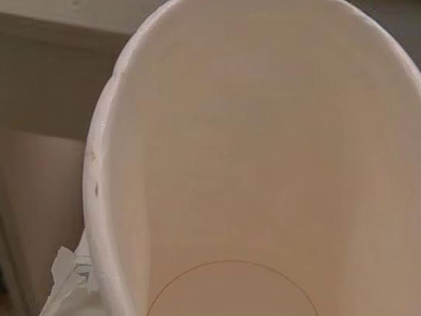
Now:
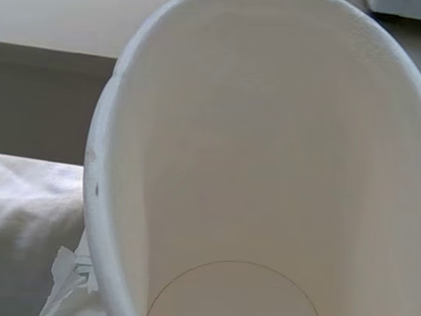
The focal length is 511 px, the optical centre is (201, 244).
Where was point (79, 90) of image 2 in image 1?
out of view
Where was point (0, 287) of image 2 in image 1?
out of view
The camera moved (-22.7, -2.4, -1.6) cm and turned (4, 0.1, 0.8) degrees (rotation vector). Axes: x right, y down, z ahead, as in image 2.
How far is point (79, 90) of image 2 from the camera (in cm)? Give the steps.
In image 1: out of view, so can't triangulate
Estimated depth ~ 35.7 cm
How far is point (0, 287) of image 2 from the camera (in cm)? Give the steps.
In image 1: out of view, so can't triangulate
Estimated depth ~ 68.5 cm
